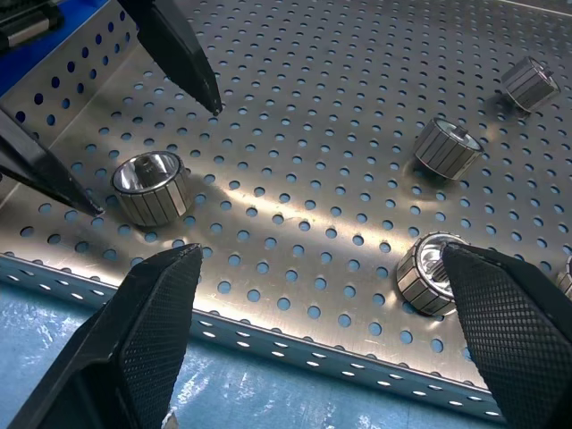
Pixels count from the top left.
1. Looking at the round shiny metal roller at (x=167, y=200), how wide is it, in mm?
~37 millimetres.
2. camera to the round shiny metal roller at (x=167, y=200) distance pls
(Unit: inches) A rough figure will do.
~7 inches.
